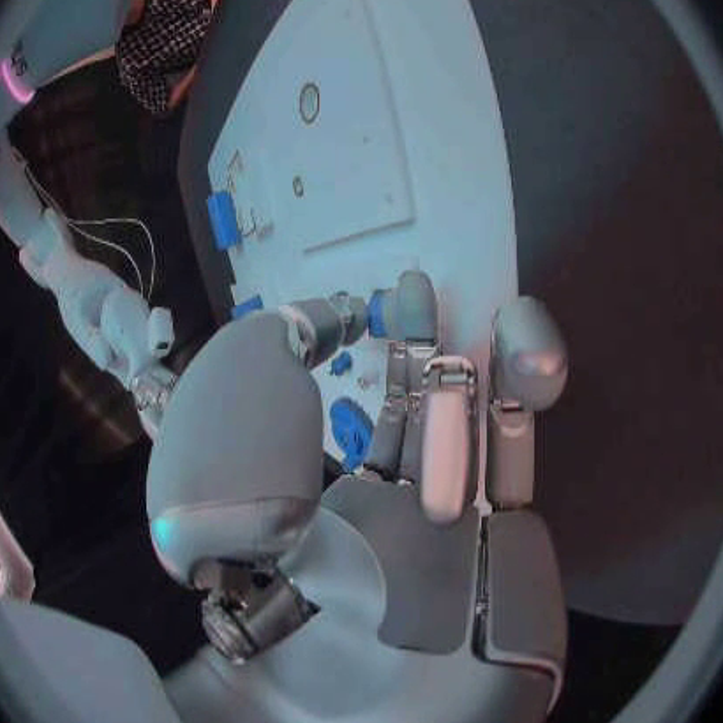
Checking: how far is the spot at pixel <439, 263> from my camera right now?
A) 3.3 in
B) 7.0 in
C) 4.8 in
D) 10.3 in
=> C
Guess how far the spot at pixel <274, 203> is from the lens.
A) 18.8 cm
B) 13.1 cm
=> A
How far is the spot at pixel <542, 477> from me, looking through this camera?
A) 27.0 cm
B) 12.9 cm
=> B
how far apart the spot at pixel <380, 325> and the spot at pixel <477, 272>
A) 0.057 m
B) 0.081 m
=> A
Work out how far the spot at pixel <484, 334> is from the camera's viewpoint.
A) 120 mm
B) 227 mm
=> A
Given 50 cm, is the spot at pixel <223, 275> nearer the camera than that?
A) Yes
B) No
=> A
